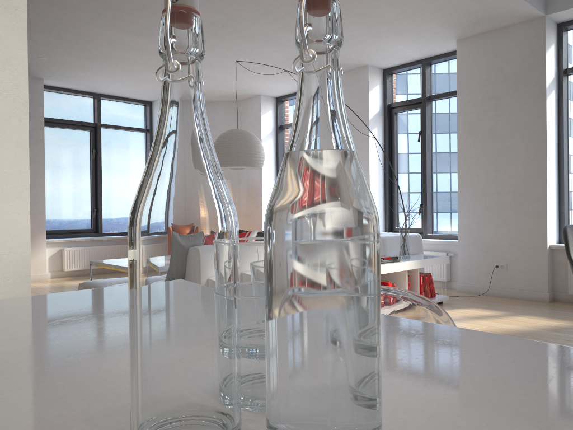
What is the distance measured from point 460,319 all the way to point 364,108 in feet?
11.4

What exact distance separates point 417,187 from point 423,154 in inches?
18.7

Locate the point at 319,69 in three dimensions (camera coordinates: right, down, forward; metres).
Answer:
(0.02, -0.08, 0.27)

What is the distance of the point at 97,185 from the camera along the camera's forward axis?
833cm

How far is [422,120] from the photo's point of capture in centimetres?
665

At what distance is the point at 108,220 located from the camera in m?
8.55

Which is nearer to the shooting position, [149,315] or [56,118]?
[149,315]

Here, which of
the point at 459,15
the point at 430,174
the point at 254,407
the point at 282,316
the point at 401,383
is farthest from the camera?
the point at 430,174

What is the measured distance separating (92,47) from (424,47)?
4064mm

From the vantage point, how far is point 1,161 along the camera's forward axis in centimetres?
172

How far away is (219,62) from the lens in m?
6.69

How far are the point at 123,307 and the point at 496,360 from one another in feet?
1.69

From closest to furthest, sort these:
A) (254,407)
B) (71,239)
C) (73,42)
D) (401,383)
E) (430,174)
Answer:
1. (254,407)
2. (401,383)
3. (73,42)
4. (430,174)
5. (71,239)

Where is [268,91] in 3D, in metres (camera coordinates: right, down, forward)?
(-0.30, -2.07, 8.32)

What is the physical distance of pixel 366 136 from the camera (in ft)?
22.7

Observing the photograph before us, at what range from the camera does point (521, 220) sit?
5.39m

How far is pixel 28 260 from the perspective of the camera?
1.77 meters

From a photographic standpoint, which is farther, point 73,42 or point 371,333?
point 73,42

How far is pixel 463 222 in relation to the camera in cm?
587

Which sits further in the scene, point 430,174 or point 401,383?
point 430,174

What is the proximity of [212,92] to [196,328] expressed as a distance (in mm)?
8439

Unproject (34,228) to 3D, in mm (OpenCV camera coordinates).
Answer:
(-3708, 202, 7315)

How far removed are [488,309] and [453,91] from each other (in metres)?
2.94
